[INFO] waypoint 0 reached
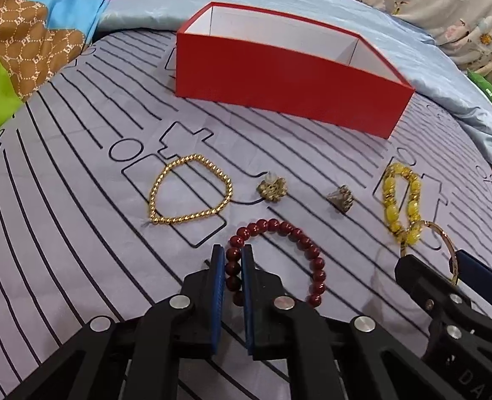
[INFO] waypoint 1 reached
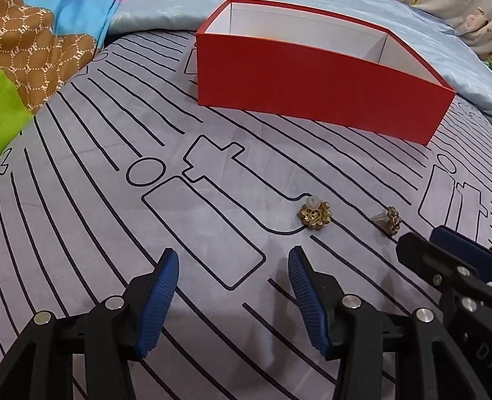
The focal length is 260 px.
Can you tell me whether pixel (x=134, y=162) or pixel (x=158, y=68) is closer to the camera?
Between pixel (x=134, y=162) and pixel (x=158, y=68), the one closer to the camera is pixel (x=134, y=162).

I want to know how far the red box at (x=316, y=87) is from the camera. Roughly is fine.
The range from the camera to the red box at (x=316, y=87) is 181 mm.

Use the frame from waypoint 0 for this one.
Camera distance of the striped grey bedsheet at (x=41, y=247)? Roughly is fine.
Seen from the camera, the striped grey bedsheet at (x=41, y=247) lies at a depth of 116 mm.

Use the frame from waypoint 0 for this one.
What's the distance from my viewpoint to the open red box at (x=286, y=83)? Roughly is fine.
The distance from the camera to the open red box at (x=286, y=83) is 208 mm.

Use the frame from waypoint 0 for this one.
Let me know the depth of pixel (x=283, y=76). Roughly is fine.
Relative to the camera, pixel (x=283, y=76) sits at a depth of 202 mm.

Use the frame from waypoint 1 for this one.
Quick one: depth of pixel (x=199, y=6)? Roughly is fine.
In camera coordinates, pixel (x=199, y=6) has a depth of 308 mm.

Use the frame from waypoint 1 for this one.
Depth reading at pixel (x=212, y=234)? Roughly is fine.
In camera coordinates, pixel (x=212, y=234) has a depth of 139 mm.

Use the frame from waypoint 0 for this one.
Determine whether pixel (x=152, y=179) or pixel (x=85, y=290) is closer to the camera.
In the comparison between pixel (x=152, y=179) and pixel (x=85, y=290), the closer to the camera is pixel (x=85, y=290).

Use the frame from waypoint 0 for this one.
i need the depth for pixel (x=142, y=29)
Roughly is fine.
As far as I can tell, pixel (x=142, y=29) is 333 mm from the camera.

